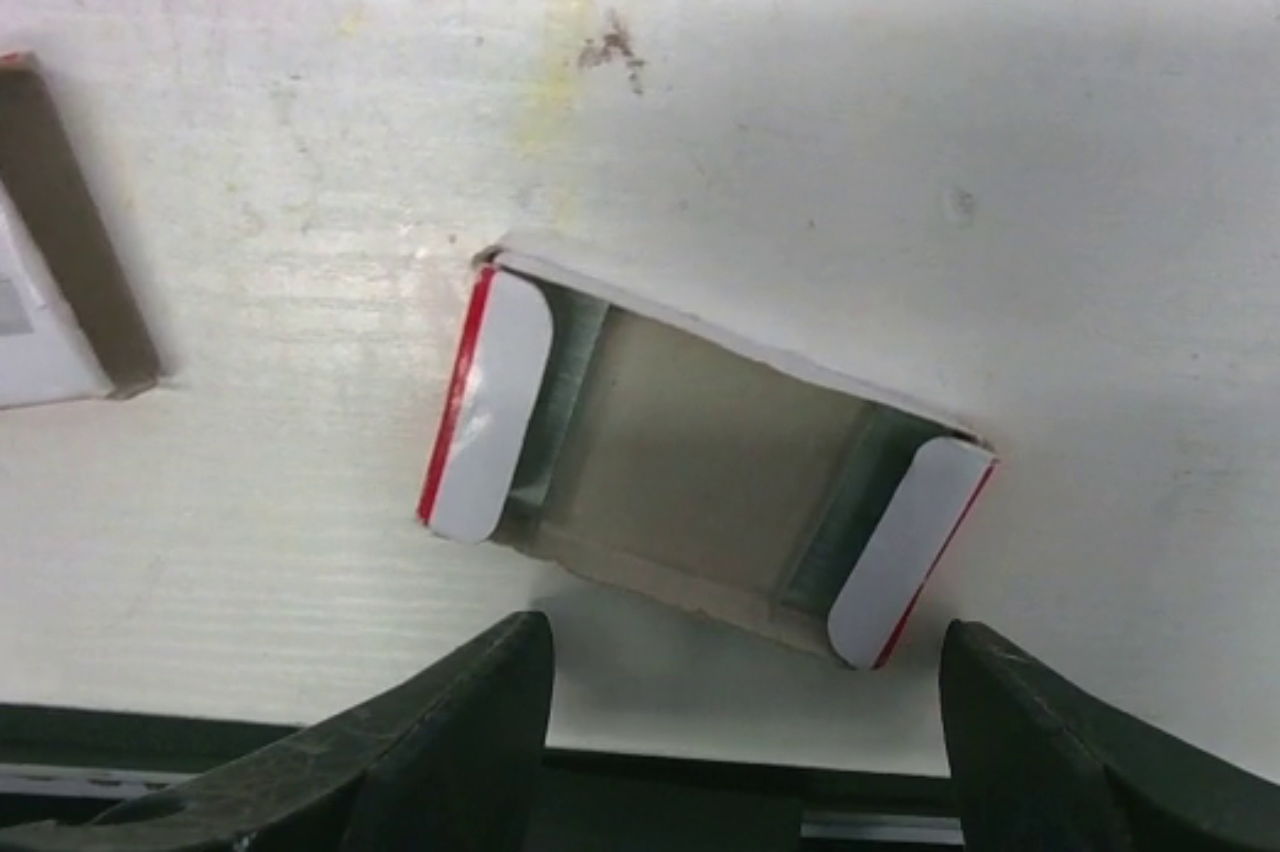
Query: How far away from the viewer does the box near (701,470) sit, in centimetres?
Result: It's about 13.6 centimetres away.
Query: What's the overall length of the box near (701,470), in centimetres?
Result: My estimate is 6.8 centimetres.
